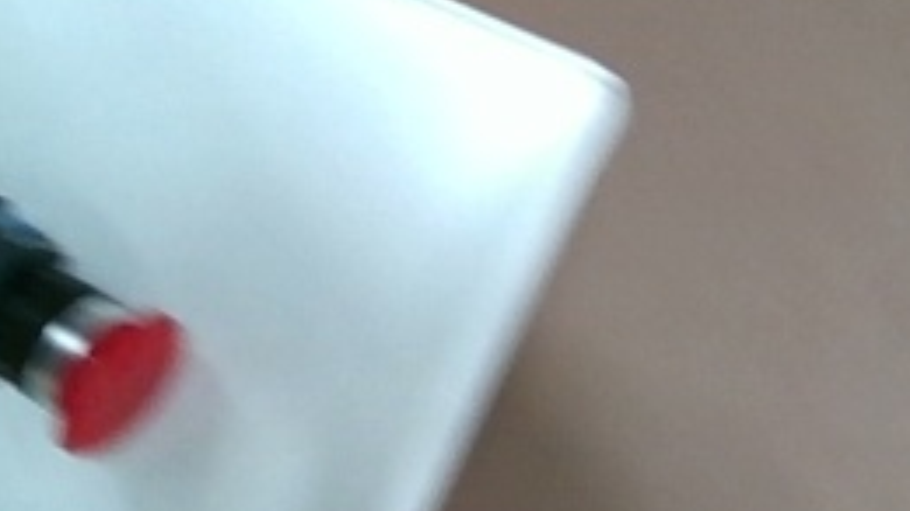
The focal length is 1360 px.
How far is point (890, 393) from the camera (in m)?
0.45
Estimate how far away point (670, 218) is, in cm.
46.0
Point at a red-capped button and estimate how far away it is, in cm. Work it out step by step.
Position in the image: (124, 369)
Edge pixels: (60, 442), (170, 320)
Span in the image = sqrt((170 - 60)**2 + (442 - 320)**2) = 164 px
True span ~ 3.6 cm
Depth = focal length * true span / span in the image = 1360 * 3.6 / 164 = 29.9 cm
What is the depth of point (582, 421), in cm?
46.3
